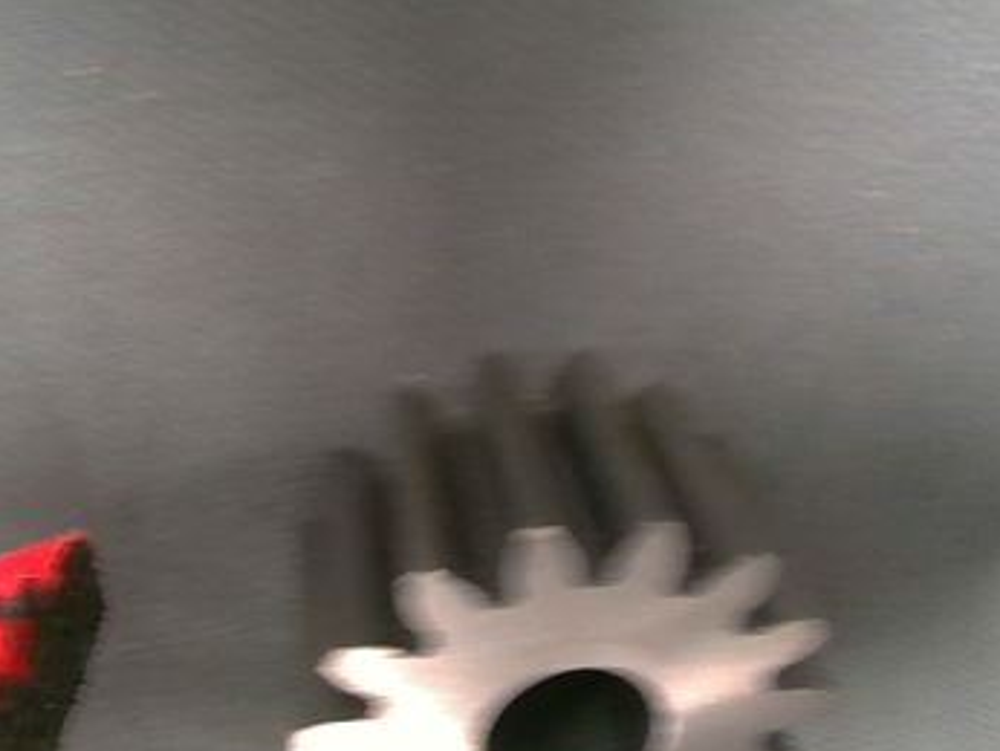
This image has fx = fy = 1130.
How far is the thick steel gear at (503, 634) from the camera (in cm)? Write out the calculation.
Physical size ≈ 3.9 cm
Edge pixels: (316, 634), (825, 634)
Apparent size = 825 - 316 = 509 px
Depth = focal length * physical size / apparent size = 1130 * 3.9 / 509 = 8.7 cm
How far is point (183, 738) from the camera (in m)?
0.117
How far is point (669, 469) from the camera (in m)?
0.094
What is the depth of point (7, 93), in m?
0.083
